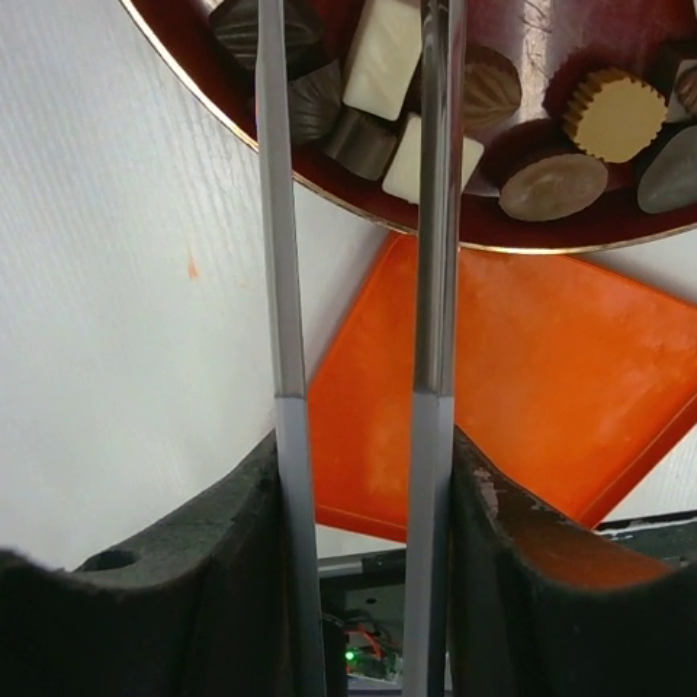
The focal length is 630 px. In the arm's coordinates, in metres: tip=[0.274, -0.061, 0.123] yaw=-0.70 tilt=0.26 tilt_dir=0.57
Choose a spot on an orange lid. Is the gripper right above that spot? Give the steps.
Orange lid: pixel (598, 363)
Where the gripper would land: (344, 222)
Error right in the image ~ 0.116 m
Error up in the image ~ -0.075 m
Image right, in the arm's axes = (cos(yaw), sin(yaw)) = (cos(-0.70), sin(-0.70)) = (0.765, -0.644)
Image up, in the arm's axes = (-sin(yaw), cos(yaw)) = (0.644, 0.765)
Move = error right * image right + error up * image up = 0.116 * (0.765, -0.644) + (-0.075) * (0.644, 0.765) = (0.040, -0.132) m
Target = tip + move = (0.274, -0.061) + (0.040, -0.132) = (0.314, -0.193) m
Length of the move = sqrt(0.040**2 + (-0.132)**2) = 0.138 m
Lined up (within 0.02 m)? 0.138 >= 0.02, so no
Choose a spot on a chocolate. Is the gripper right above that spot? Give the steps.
Chocolate: pixel (684, 167)
Where the gripper would land: (344, 222)
Error right in the image ~ 0.118 m
Error up in the image ~ 0.026 m
Image right, in the arm's axes = (cos(yaw), sin(yaw)) = (cos(-0.70), sin(-0.70)) = (0.765, -0.644)
Image up, in the arm's axes = (-sin(yaw), cos(yaw)) = (0.644, 0.765)
Move = error right * image right + error up * image up = 0.118 * (0.765, -0.644) + 0.026 * (0.644, 0.765) = (0.107, -0.056) m
Target = tip + move = (0.274, -0.061) + (0.107, -0.056) = (0.381, -0.117) m
Length of the move = sqrt(0.107**2 + (-0.056)**2) = 0.121 m
Lined up (within 0.02 m)? 0.121 >= 0.02, so no
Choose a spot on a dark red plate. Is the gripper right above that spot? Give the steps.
Dark red plate: pixel (564, 37)
Where the gripper would land: (344, 222)
Error right in the image ~ 0.073 m
Error up in the image ~ 0.065 m
Image right, in the arm's axes = (cos(yaw), sin(yaw)) = (cos(-0.70), sin(-0.70)) = (0.765, -0.644)
Image up, in the arm's axes = (-sin(yaw), cos(yaw)) = (0.644, 0.765)
Move = error right * image right + error up * image up = 0.073 * (0.765, -0.644) + 0.065 * (0.644, 0.765) = (0.098, 0.003) m
Target = tip + move = (0.274, -0.061) + (0.098, 0.003) = (0.372, -0.058) m
Length of the move = sqrt(0.098**2 + 0.003**2) = 0.098 m
Lined up (within 0.02 m)? 0.098 >= 0.02, so no
